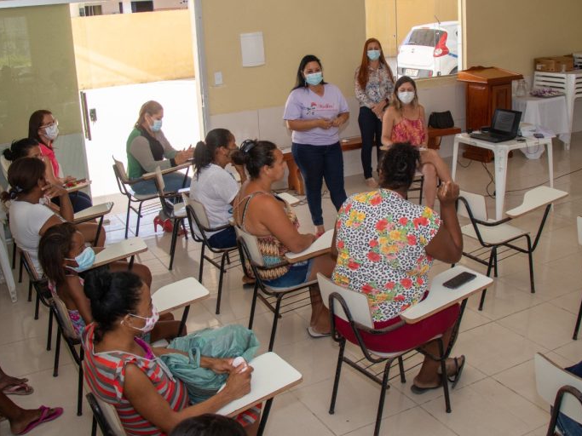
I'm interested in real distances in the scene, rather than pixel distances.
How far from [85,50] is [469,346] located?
47.5 ft

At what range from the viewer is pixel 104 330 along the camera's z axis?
250cm

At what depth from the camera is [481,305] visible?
14.4 ft

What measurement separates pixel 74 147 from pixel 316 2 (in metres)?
3.01

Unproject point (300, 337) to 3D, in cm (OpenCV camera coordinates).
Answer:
(6, 74, 423)

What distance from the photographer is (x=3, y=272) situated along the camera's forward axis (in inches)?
206

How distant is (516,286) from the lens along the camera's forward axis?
15.4 ft

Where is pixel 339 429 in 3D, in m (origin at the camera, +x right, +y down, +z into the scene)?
(0.24, 1.03, 3.31)

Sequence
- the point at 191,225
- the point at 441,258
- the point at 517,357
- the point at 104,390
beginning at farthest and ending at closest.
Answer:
1. the point at 191,225
2. the point at 517,357
3. the point at 441,258
4. the point at 104,390

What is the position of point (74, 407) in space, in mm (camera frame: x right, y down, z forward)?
(-1166, 1022, 3687)

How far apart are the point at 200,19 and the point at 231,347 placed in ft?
16.0

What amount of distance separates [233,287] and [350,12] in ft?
13.0

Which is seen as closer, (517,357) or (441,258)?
(441,258)

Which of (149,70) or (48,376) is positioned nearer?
(48,376)

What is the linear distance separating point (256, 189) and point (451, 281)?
1.31 metres

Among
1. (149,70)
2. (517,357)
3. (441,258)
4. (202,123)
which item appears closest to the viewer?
(441,258)

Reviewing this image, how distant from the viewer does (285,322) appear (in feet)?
14.6

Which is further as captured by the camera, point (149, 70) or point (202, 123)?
point (149, 70)

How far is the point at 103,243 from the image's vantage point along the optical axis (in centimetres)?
553

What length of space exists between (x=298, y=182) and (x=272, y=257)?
357 centimetres

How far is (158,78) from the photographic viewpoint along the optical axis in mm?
17188

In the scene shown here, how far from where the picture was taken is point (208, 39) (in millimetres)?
7020

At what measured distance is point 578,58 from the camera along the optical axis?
9.11 meters
